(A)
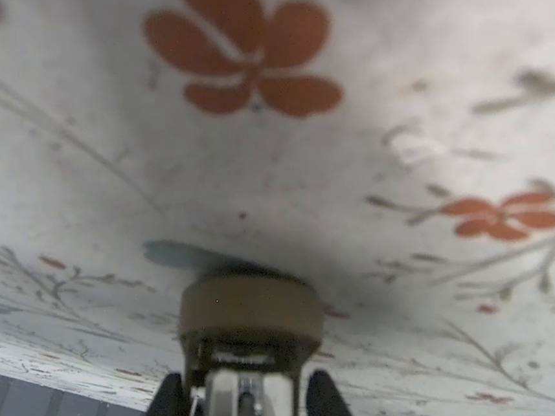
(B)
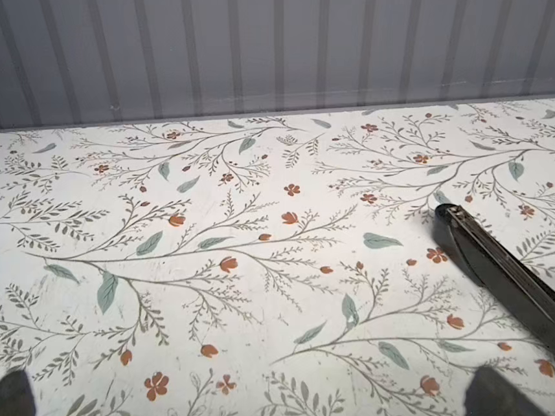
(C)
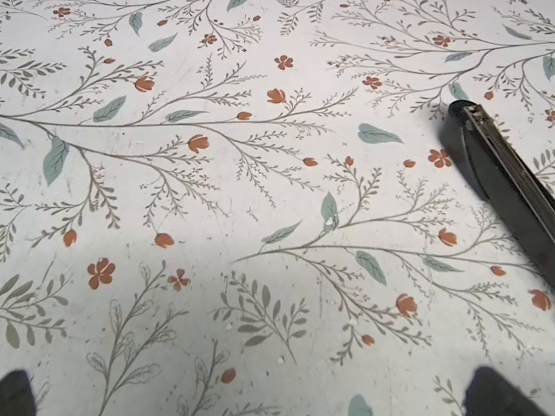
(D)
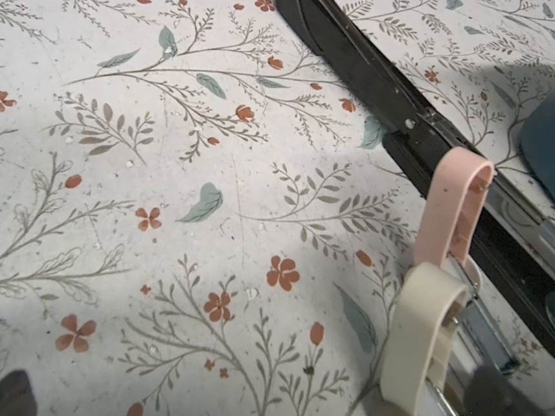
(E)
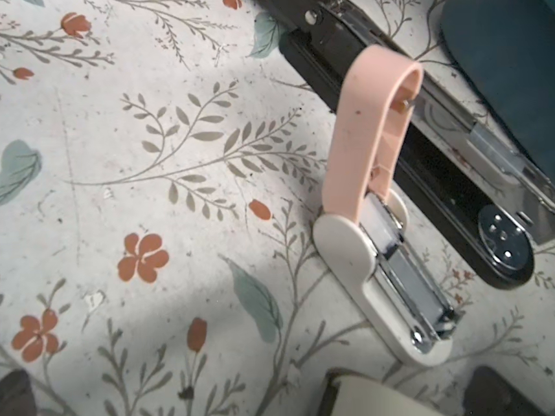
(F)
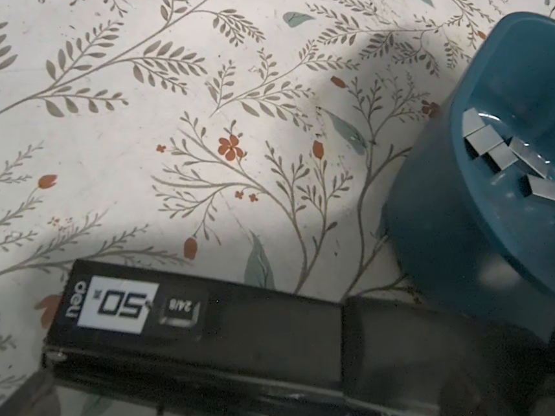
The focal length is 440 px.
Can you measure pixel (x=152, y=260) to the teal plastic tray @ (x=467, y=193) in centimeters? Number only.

12

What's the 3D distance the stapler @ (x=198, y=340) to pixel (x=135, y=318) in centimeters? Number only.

2

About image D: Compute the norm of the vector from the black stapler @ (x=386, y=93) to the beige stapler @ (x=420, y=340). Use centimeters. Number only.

16

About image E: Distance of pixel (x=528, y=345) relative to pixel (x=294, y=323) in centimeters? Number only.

11

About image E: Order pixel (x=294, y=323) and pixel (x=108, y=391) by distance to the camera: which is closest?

pixel (x=108, y=391)

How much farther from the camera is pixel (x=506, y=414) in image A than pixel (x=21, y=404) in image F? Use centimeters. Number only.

8

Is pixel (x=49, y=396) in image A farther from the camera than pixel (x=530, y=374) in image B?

Yep

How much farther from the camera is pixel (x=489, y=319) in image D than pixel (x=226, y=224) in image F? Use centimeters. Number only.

4

